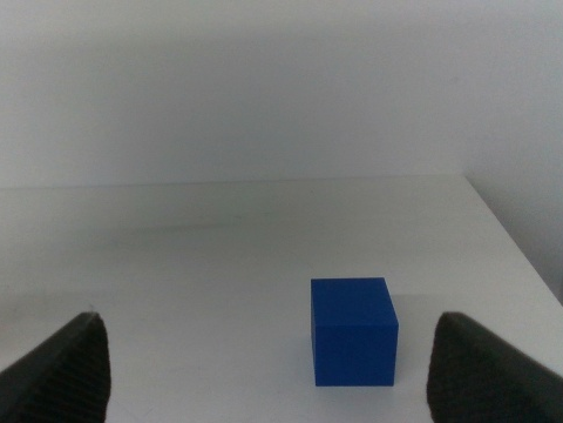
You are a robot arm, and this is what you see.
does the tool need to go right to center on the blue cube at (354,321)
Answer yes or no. Yes.
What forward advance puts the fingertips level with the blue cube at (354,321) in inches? 7.0in.
